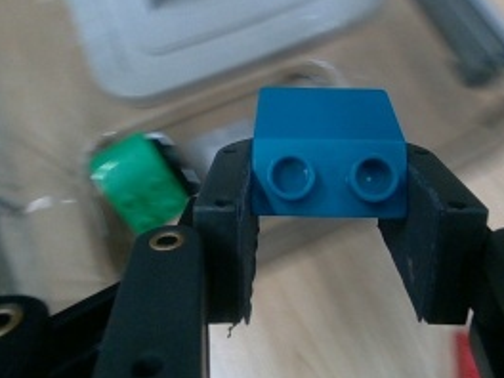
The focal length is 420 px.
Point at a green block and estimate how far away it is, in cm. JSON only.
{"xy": [136, 180], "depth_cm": 23.1}
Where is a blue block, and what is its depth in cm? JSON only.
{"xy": [329, 146], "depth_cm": 9.2}
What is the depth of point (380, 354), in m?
0.245
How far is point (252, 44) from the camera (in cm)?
31.9
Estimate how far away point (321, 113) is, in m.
0.105
